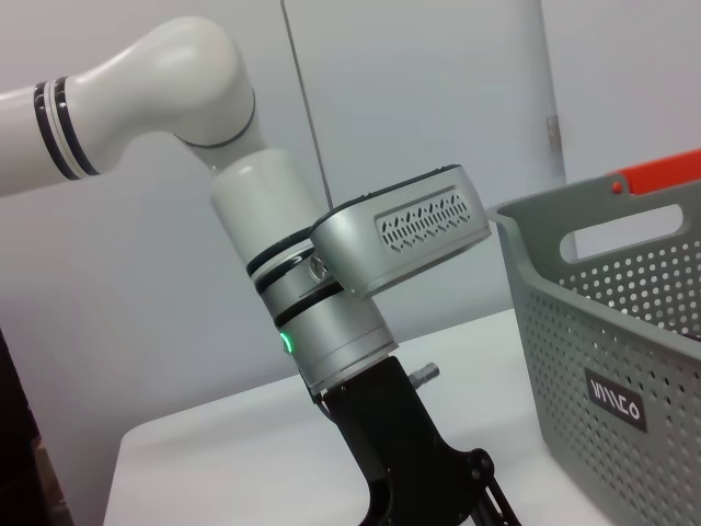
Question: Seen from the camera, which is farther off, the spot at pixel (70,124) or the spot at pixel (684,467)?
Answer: the spot at pixel (70,124)

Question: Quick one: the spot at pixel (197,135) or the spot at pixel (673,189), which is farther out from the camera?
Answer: the spot at pixel (673,189)

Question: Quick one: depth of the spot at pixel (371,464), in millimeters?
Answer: 382 mm

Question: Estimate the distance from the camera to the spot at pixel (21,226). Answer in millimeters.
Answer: 737 mm

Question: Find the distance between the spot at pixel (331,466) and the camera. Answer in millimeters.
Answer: 583 mm

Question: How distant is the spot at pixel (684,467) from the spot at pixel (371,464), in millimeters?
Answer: 161 mm

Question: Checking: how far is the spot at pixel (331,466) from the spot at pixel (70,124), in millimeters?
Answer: 347 mm

